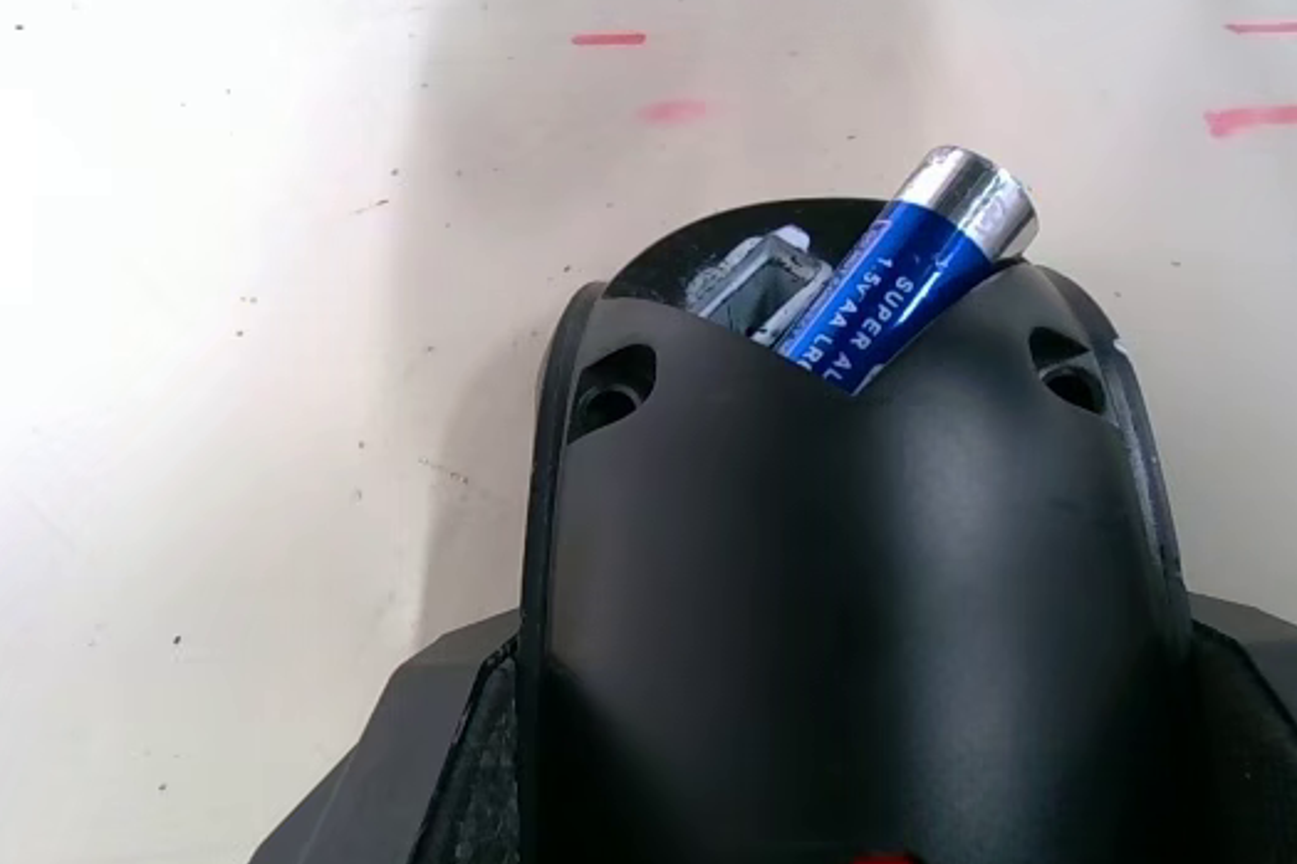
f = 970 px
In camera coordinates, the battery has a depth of 4 in.
